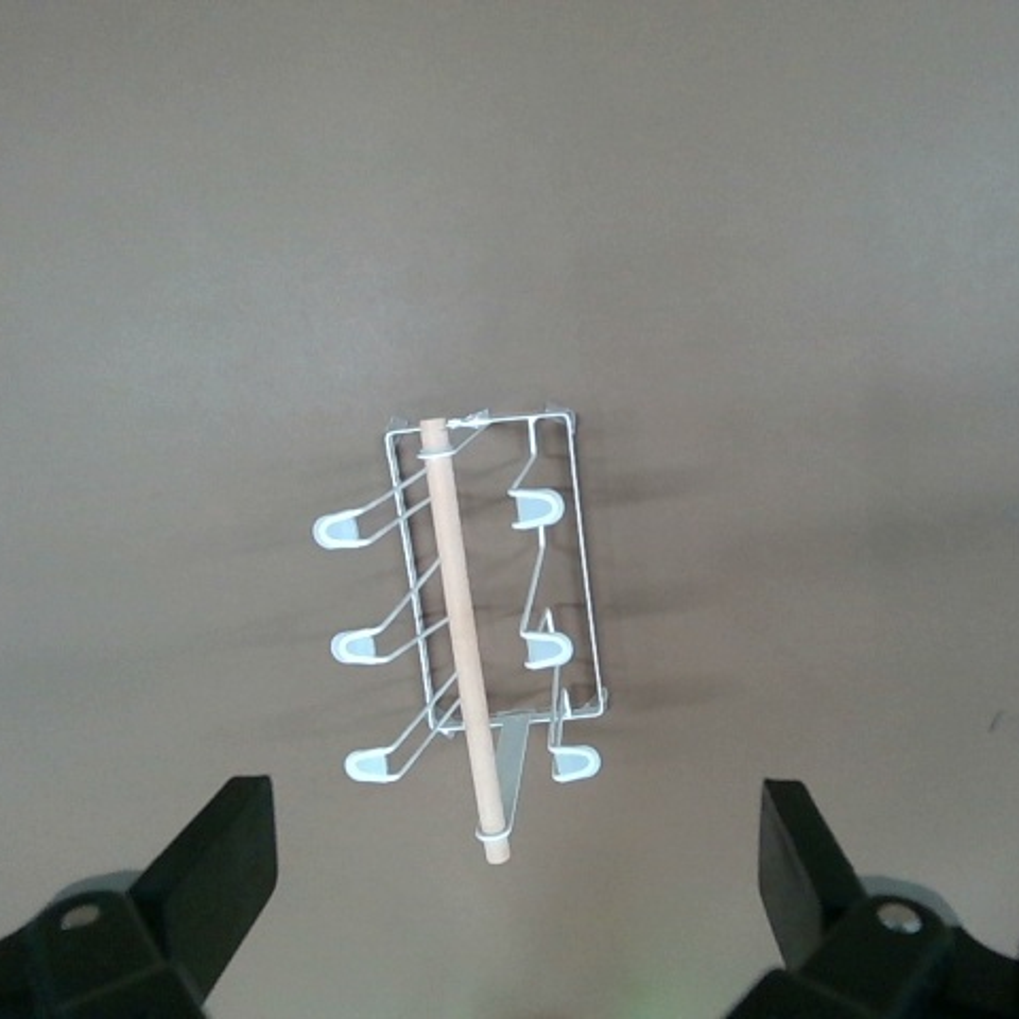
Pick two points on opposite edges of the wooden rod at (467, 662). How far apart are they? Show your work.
Physical span: about 24.8 cm
Opposite edges: (432, 418), (497, 863)
Span in pixels = sqrt((497 - 432)^2 + (863 - 418)^2) = 450 px
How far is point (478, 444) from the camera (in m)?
0.59
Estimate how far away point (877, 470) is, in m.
0.59
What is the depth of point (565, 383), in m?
0.58
